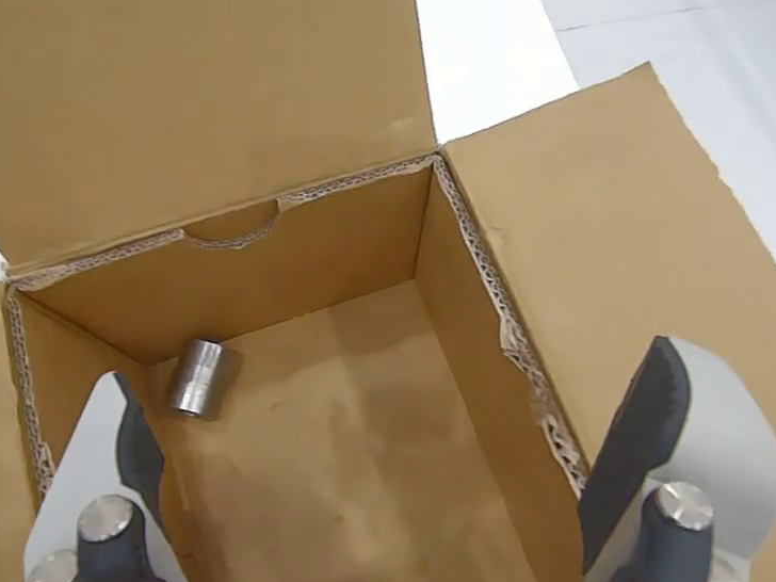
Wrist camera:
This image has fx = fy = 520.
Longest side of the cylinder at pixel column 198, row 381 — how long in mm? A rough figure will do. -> It's about 54mm long.
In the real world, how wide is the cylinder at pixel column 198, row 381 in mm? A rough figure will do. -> Best guess: 37mm.
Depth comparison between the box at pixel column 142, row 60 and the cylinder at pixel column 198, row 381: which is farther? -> The cylinder, I'd say.
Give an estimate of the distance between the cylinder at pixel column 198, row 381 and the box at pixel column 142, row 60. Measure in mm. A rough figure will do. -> Straight line: 210mm.
